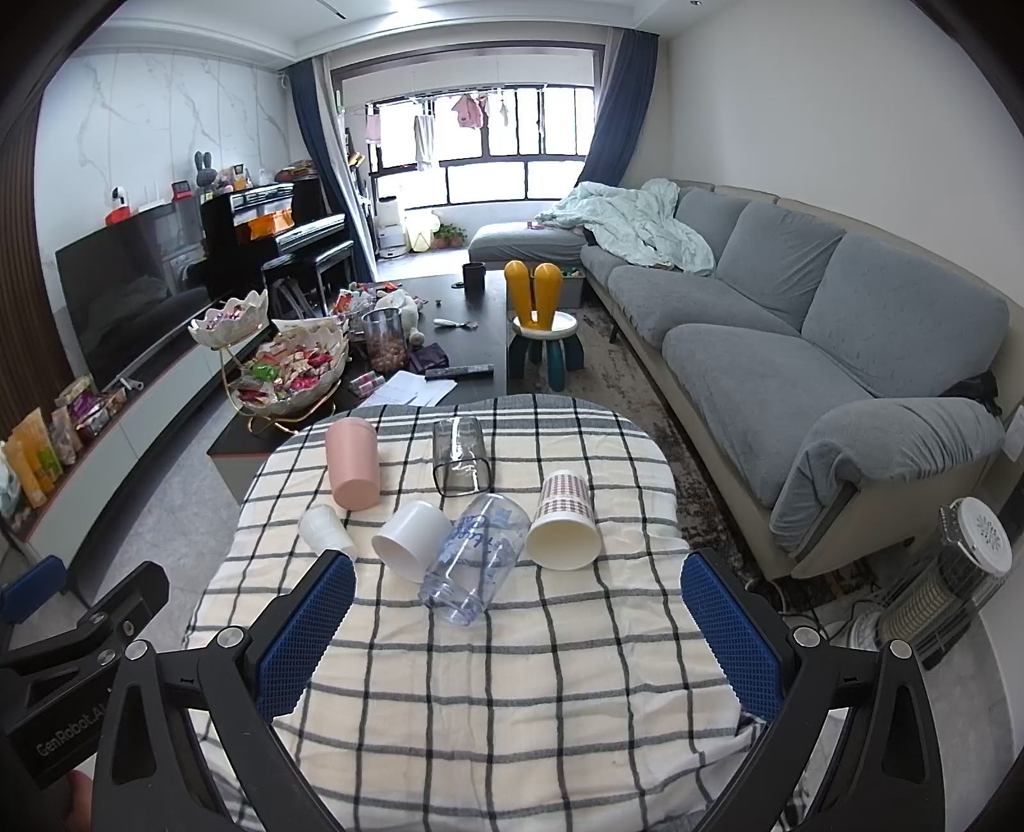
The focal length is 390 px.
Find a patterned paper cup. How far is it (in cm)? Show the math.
Position in the image: (564, 520)
Opposite edges: (535, 513), (600, 533)
Span in pixels = √((600 − 535)² + (533 − 513)²) = 68 px
Real span ≈ 6.4 cm
Depth = focal length × real span ÷ span in pixels = 390 × 6.4 ÷ 68 = 36.7 cm
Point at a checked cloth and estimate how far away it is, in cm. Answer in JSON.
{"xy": [512, 672], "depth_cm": 30.1}
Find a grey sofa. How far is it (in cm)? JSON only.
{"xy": [800, 320], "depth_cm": 117.8}
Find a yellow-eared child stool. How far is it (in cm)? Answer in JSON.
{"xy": [544, 333], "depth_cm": 143.5}
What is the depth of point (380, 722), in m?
0.258
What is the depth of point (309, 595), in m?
0.081
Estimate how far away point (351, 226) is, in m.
2.740
